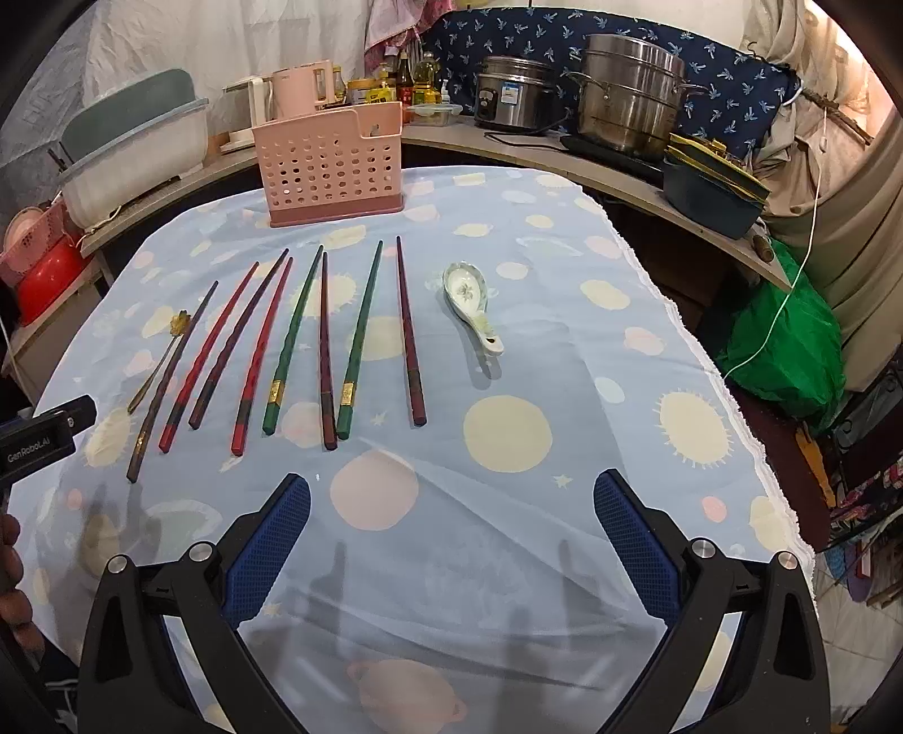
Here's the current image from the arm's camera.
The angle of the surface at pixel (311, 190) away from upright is 1 deg.
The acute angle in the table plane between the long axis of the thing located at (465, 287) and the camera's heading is 1 deg.
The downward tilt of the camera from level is 46 deg.
